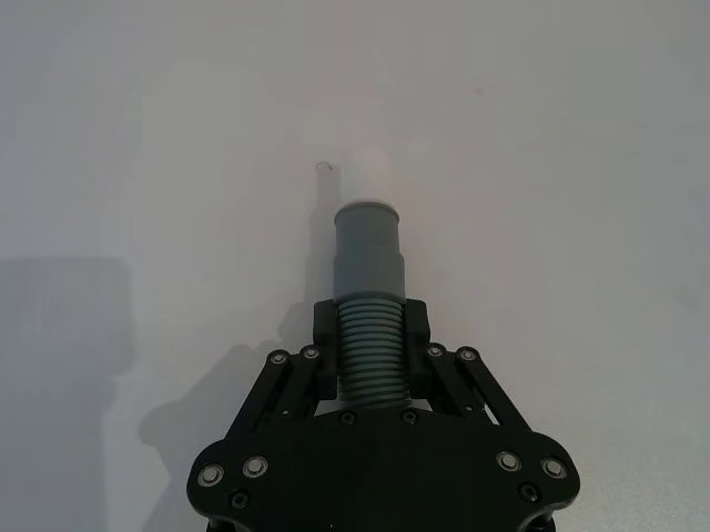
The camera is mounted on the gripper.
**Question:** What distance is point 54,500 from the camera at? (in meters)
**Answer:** About 0.140 m.

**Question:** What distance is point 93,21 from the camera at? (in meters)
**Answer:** About 0.214 m.

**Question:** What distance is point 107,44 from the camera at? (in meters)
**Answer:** About 0.210 m.

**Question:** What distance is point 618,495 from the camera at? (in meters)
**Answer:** About 0.162 m.

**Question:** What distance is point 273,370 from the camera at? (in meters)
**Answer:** About 0.143 m.

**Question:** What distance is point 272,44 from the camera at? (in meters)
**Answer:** About 0.225 m.

